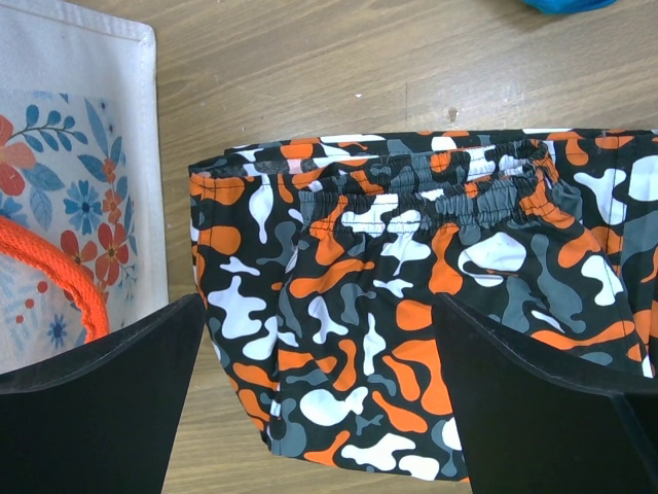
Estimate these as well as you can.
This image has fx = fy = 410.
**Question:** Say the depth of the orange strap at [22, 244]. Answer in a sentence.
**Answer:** I'd estimate 19.8 cm.

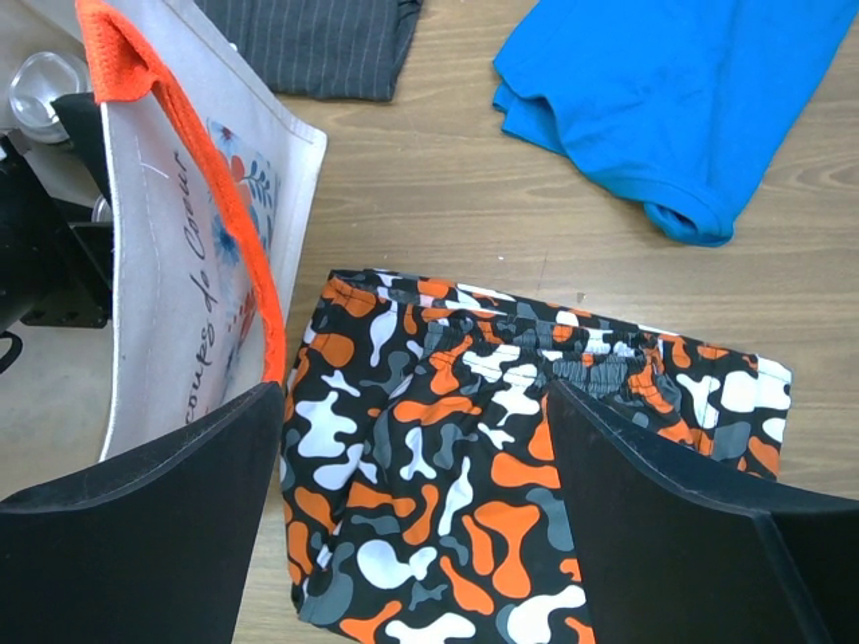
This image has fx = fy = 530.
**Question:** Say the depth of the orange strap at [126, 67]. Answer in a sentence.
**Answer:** I'd estimate 19.1 cm.

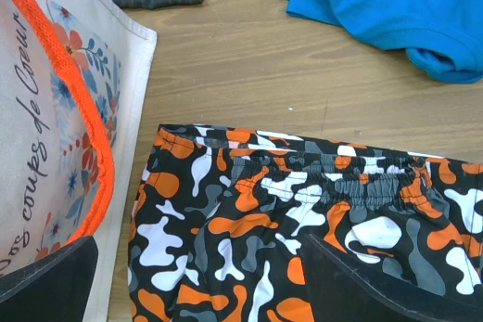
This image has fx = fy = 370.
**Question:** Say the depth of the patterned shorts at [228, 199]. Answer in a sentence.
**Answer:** I'd estimate 31.7 cm.

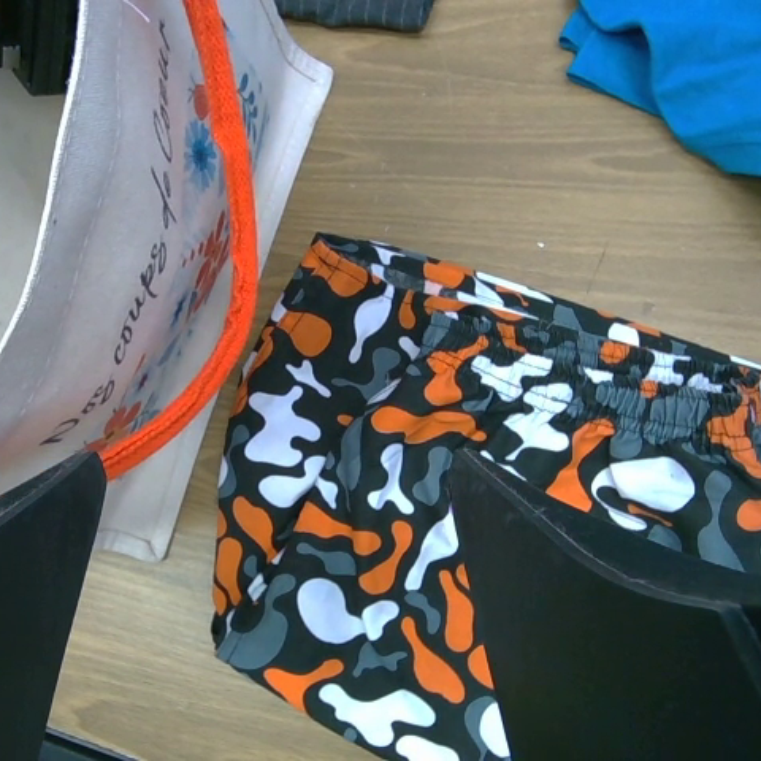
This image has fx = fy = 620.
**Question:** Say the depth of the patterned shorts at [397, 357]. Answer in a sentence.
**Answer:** I'd estimate 36.4 cm.

